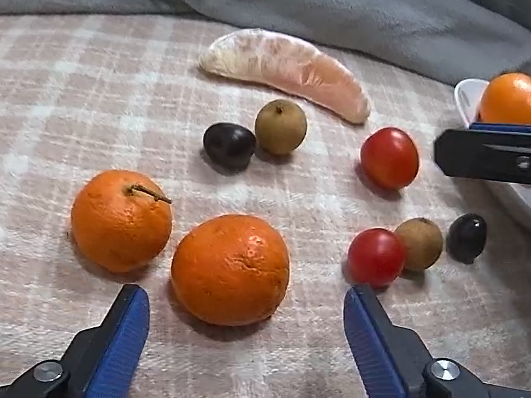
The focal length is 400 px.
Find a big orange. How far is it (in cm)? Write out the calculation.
Position in the image: (230, 268)
Edge pixels: (171, 270), (289, 270)
Size in pixels = 289 - 171 = 118 px
Real size ≈ 3.8 cm
Distance from the camera = focal length · real size / size in pixels = 400 · 3.8 / 118 = 12.9 cm
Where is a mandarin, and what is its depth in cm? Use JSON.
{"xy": [514, 99], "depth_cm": 23.5}
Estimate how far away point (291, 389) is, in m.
0.127
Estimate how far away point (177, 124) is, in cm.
20.2
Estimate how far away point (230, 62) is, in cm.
23.3
